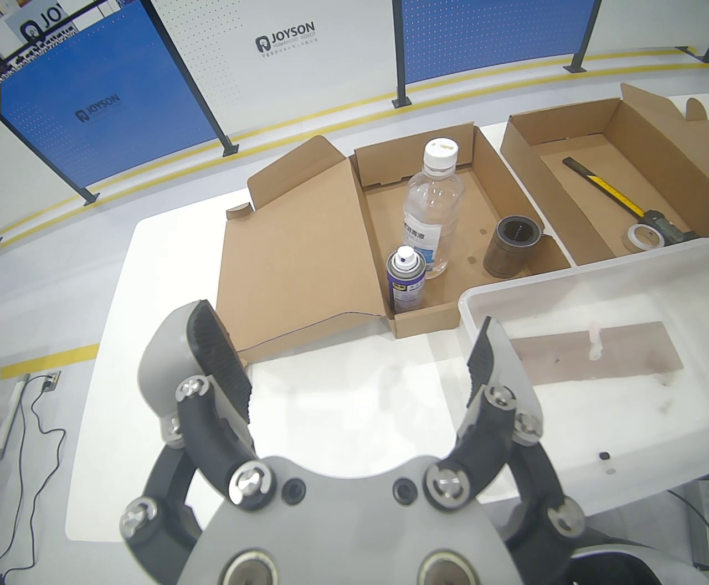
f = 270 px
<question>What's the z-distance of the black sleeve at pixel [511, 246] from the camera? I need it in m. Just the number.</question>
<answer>0.311</answer>
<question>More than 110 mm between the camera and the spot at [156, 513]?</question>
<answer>Nope</answer>
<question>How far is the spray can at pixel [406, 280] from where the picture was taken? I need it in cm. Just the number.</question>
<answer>29.1</answer>
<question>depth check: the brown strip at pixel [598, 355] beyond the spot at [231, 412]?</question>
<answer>Yep</answer>
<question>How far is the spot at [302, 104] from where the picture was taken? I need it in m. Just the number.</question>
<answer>2.103</answer>
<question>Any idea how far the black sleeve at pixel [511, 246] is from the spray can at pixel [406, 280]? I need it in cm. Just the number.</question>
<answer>13.8</answer>
